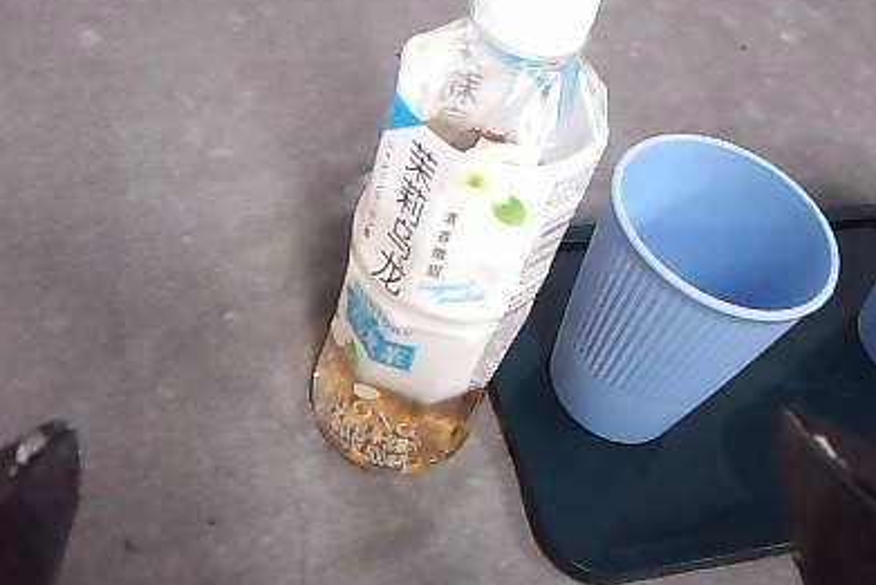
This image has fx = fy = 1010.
1. Locate the tray and estimate the distance from the camera (centimetres).
749,523, 40 cm
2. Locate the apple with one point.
No apple in this image.
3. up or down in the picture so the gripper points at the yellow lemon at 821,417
Not in frame.
